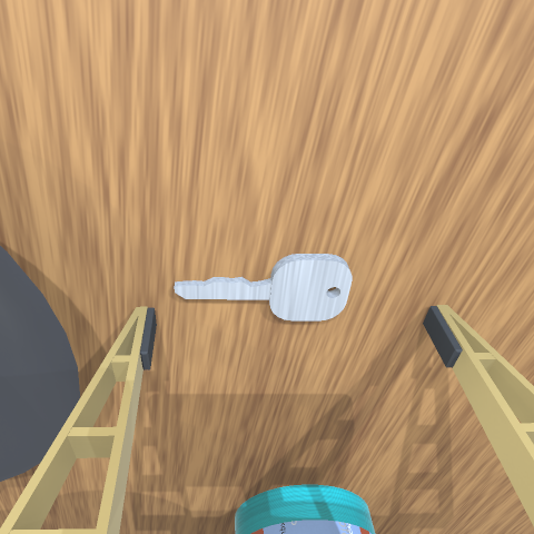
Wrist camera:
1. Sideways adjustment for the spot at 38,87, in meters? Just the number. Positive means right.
-0.061
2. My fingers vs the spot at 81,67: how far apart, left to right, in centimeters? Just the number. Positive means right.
-5.1
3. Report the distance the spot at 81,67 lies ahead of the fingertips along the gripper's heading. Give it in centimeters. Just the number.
0.5
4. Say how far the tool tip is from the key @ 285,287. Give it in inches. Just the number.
0.5
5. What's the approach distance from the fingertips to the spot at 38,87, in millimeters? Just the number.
5
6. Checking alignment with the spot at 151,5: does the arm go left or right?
left
